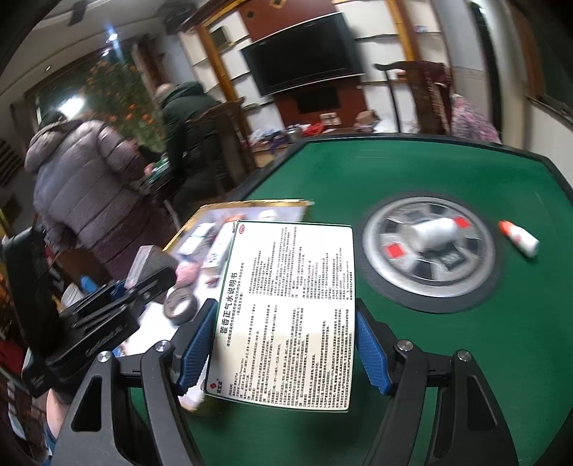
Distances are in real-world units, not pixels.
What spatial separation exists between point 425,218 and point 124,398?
0.362 metres

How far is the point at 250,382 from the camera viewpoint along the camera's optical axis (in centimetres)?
8.4

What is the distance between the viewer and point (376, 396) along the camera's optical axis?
144mm

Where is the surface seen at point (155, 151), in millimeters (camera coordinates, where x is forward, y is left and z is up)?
(2577, 1825, 1312)

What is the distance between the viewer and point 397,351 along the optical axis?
0.069 m

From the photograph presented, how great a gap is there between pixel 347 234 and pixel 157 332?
30.3 centimetres

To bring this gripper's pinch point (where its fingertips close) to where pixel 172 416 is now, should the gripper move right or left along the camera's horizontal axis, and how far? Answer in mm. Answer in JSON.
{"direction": "left", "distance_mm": 32}

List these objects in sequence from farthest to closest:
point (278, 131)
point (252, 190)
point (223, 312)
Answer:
point (278, 131) > point (252, 190) > point (223, 312)

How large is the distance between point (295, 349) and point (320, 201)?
0.336m

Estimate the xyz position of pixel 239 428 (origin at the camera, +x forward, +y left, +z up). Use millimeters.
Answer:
(153, 42, -177)

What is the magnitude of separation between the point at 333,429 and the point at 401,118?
2.335 metres

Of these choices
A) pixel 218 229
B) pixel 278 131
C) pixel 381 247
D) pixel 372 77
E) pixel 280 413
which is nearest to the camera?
pixel 280 413

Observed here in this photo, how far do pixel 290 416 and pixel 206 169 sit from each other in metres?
1.241

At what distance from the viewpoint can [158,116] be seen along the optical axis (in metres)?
2.412

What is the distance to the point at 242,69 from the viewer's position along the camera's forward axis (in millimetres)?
2048

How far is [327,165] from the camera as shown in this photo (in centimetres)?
50.8

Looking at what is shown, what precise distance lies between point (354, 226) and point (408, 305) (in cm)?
15.1

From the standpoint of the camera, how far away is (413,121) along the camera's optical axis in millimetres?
1613

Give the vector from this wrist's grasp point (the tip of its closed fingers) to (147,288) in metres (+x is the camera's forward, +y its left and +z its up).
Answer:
(0.018, 0.108, 0.001)

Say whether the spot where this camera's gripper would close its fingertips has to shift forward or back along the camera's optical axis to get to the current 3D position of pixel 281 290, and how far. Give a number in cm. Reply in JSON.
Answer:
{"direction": "back", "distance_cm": 2.4}

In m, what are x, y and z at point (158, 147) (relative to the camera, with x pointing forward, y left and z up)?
(2.591, 1.793, 1.370)

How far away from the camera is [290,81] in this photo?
73.96 inches

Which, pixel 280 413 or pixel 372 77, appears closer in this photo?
pixel 280 413

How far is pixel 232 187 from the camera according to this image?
129.0 centimetres

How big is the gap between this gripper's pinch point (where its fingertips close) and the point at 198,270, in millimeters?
243

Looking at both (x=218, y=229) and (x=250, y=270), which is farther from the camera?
(x=218, y=229)

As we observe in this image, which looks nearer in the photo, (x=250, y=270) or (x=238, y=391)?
(x=238, y=391)
